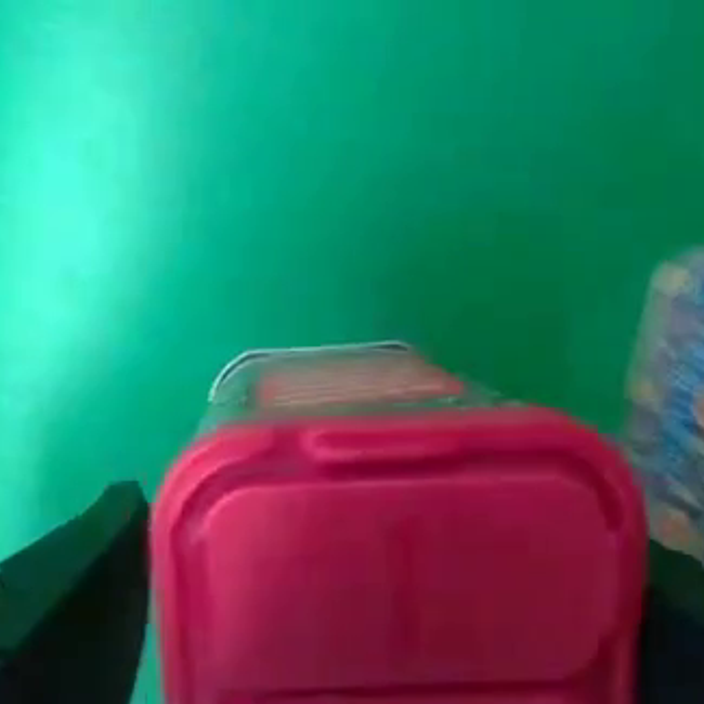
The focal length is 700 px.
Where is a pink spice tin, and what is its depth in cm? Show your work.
Location: (401, 568)
Endpoints: (152, 564), (646, 564)
Span in the image = 646 − 152 = 494 px
True span ≈ 4.8 cm
Distance = focal length × true span ÷ span in the image = 700 × 4.8 ÷ 494 = 6.8 cm
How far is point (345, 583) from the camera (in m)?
0.066
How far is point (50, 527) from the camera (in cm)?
15.6
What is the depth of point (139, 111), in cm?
14.0
